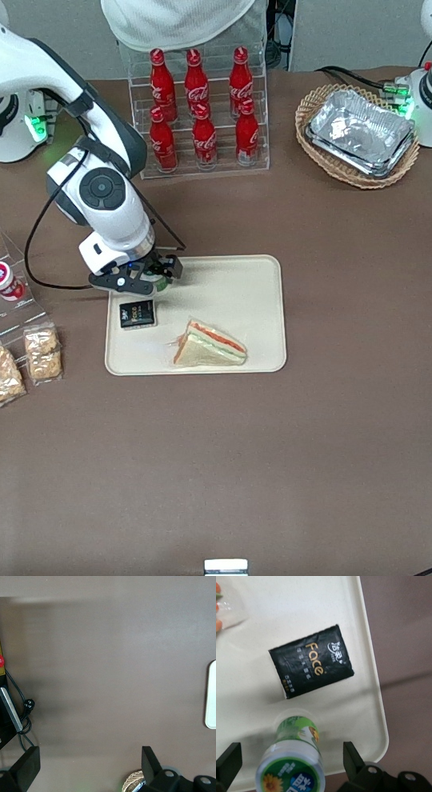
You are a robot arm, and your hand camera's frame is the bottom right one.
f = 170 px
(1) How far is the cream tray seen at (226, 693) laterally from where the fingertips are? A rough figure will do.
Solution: 84 mm to the left, approximately.
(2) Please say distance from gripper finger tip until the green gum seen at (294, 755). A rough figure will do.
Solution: The fingertips are 29 mm from the green gum seen at (294, 755).
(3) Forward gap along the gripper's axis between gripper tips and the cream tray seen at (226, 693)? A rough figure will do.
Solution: The cream tray seen at (226, 693) is 55 mm ahead.
